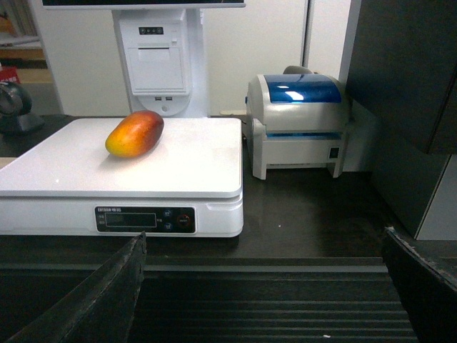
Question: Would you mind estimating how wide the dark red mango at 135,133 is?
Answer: About 5.9 centimeters across.

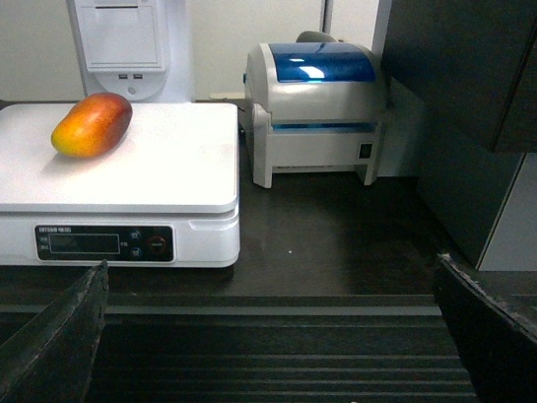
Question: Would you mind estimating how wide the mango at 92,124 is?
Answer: About 6.1 centimeters across.

